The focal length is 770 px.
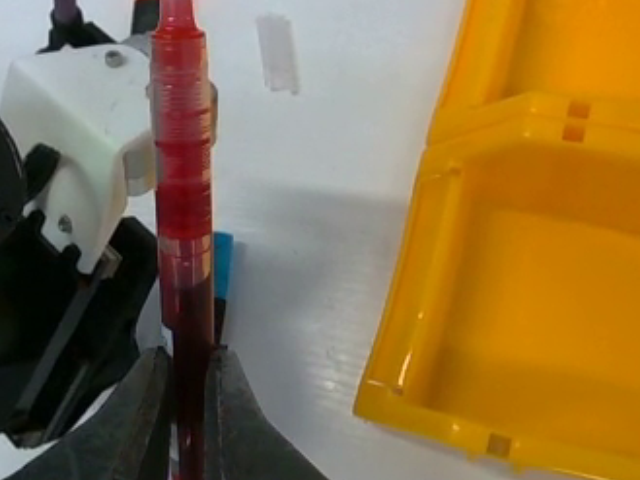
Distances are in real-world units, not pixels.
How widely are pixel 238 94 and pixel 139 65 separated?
16.0 cm

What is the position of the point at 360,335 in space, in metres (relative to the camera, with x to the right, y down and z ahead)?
(0.018, 0.043, 0.352)

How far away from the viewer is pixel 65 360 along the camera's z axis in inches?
10.59

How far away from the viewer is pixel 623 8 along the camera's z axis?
370 mm

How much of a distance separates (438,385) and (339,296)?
0.060 m

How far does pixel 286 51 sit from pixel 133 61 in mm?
170

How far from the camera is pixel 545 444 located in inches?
10.08

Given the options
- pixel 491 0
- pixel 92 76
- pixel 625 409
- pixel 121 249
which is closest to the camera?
pixel 92 76

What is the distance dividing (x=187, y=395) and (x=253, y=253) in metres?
0.242

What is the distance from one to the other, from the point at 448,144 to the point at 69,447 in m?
0.253

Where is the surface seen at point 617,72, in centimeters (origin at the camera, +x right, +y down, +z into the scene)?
(13.1, -7.4, 36.2)

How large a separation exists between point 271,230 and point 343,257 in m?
0.038

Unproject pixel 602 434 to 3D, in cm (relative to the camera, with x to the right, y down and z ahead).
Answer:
(11.3, 7.9, 32.1)

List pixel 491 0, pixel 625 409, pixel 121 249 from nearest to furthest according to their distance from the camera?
pixel 121 249, pixel 625 409, pixel 491 0

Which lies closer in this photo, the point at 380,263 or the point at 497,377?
the point at 497,377

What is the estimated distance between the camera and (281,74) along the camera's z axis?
0.395m

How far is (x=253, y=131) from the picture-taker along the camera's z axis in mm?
390

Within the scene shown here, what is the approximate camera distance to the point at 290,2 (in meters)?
0.406

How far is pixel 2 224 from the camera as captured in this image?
0.537 ft

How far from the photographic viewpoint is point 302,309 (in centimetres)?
36.0

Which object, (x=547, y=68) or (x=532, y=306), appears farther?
(x=547, y=68)

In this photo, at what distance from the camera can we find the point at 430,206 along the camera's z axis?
1.056ft

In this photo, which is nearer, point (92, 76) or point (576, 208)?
point (92, 76)
